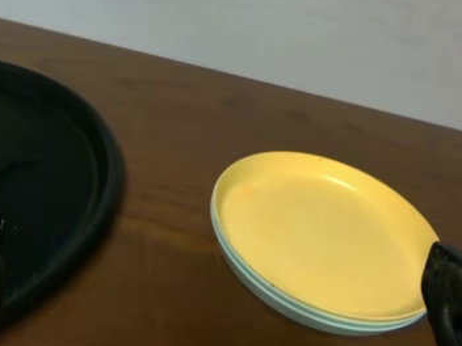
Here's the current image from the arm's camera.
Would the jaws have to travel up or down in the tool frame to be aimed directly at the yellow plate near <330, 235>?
down
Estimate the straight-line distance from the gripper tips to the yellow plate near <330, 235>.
282 millimeters
